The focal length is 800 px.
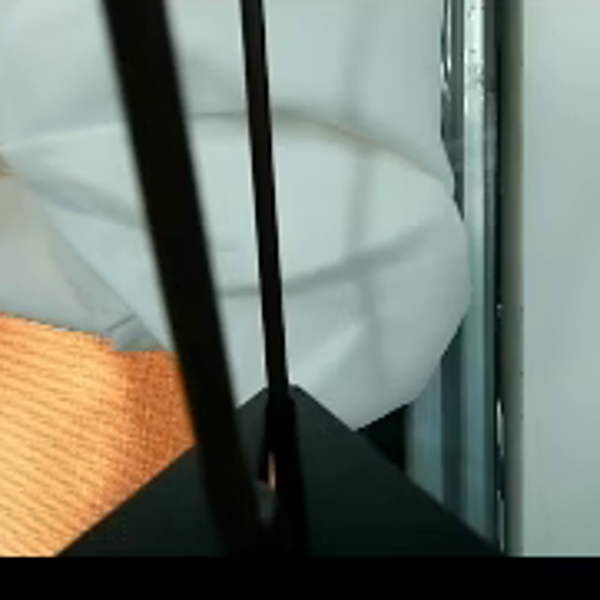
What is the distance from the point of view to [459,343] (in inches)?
11.86

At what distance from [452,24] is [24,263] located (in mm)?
176

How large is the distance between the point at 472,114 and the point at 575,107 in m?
0.042

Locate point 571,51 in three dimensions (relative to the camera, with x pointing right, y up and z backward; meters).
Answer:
(0.103, 0.095, -0.308)

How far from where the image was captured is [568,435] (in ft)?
1.016

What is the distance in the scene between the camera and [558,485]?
0.309 m

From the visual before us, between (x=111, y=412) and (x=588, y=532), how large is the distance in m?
0.186

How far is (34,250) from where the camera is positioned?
0.841 ft

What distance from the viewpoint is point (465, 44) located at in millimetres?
298

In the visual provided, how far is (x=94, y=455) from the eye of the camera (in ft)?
0.894

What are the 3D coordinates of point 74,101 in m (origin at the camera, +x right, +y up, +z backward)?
(-0.070, 0.062, -0.245)

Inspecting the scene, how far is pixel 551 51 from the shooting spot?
0.307 m

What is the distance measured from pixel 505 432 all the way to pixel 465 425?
0.054 feet

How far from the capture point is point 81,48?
0.244 meters

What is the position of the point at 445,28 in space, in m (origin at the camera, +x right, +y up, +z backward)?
(0.053, 0.100, -0.294)

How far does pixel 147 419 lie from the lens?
27.4cm

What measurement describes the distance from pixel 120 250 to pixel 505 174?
14.8 cm

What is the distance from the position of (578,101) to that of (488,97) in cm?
3.6
